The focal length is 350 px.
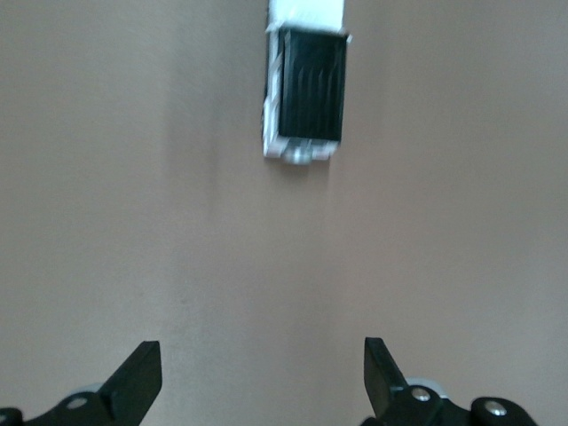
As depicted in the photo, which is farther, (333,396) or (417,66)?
(333,396)

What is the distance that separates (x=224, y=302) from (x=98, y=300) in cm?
9.2

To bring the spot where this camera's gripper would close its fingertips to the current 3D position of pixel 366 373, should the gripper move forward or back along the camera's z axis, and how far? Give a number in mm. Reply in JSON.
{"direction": "back", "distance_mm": 19}

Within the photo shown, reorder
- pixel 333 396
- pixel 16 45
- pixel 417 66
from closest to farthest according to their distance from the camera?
1. pixel 16 45
2. pixel 417 66
3. pixel 333 396

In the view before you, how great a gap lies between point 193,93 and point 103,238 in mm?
123

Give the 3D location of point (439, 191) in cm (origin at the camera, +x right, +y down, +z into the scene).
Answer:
(13.3, -2.2, 29.7)

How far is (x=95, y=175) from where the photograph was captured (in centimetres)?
24.1

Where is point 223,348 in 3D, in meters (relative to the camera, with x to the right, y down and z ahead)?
(-0.051, 0.106, 0.277)

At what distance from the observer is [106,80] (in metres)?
0.234

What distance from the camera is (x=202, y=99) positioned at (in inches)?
9.76

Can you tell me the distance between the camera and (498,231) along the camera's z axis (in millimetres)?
315

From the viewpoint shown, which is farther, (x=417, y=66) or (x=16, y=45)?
(x=417, y=66)

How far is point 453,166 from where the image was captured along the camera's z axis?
29.7 cm

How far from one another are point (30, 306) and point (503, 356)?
0.415 m

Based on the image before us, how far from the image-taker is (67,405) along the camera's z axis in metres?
0.102

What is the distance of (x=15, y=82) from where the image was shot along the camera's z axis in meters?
0.223

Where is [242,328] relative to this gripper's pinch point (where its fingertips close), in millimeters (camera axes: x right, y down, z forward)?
(-25, 28, 114)

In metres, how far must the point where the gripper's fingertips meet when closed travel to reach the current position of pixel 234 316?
0.117

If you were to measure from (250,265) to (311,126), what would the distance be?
11.7 cm

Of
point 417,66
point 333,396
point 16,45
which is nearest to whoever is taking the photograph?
point 16,45

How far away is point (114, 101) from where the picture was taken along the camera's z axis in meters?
0.237

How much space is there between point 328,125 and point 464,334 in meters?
0.241

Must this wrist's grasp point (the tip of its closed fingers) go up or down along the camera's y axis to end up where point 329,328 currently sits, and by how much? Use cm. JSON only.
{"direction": "down", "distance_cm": 3.3}

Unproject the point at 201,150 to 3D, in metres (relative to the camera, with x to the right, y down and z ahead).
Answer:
(-0.062, -0.049, 0.253)

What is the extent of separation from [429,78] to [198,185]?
0.206 meters

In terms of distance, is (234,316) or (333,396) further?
(333,396)

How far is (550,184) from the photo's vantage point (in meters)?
0.320
